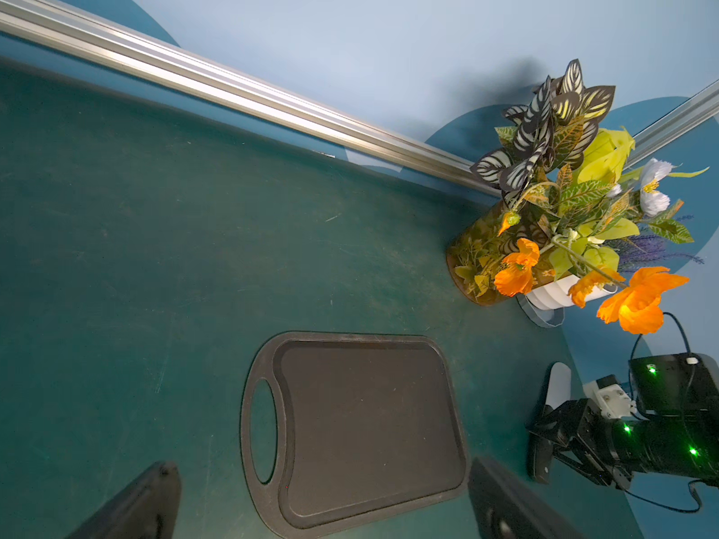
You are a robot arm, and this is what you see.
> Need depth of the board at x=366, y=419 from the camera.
36.9 centimeters
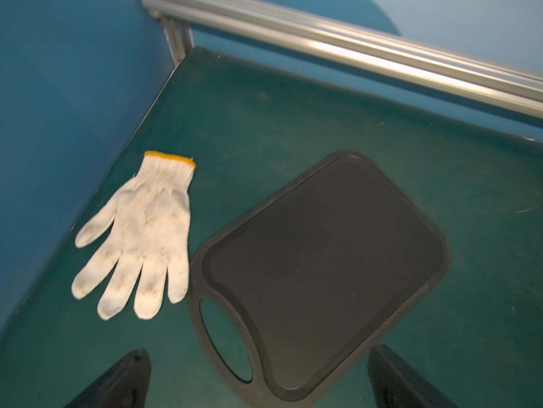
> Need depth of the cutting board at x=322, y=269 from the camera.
27.9 centimeters
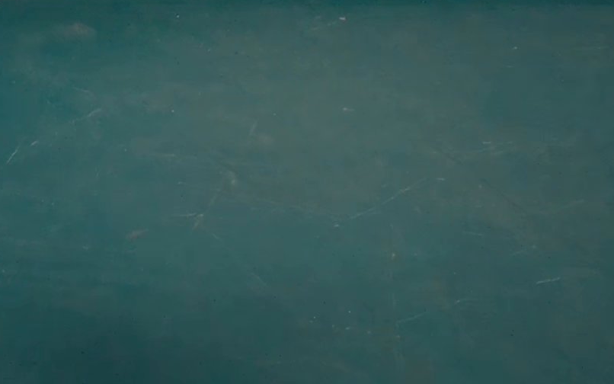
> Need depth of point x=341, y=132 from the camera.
30.5 centimeters
